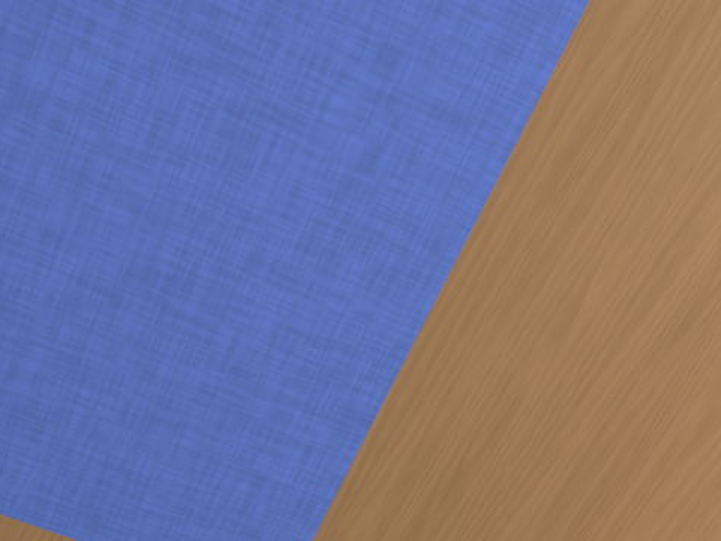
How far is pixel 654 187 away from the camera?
0.327 m

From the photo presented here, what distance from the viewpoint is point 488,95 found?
312 millimetres

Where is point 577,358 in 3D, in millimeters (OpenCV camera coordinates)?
(75, 30, 343)

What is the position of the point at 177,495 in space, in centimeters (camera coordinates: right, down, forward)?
(-6.4, 7.9, 34.4)

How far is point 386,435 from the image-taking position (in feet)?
1.131

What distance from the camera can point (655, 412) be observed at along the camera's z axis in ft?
1.155

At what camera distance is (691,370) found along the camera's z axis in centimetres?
34.8

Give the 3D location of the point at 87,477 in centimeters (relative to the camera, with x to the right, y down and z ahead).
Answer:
(-9.5, 7.2, 33.8)

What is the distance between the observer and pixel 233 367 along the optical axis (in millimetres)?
331

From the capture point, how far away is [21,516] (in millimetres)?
341

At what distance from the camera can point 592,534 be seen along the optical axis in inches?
14.37

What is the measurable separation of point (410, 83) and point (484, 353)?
0.313ft

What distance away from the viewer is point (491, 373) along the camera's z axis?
0.341 m
